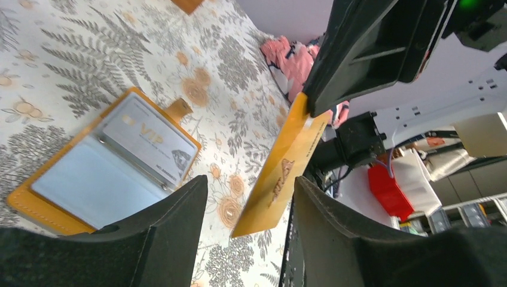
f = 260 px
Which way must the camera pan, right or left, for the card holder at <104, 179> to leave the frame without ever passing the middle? right
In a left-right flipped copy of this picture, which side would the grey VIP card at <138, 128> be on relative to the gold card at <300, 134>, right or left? right
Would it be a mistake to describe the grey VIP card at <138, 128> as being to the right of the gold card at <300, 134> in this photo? yes
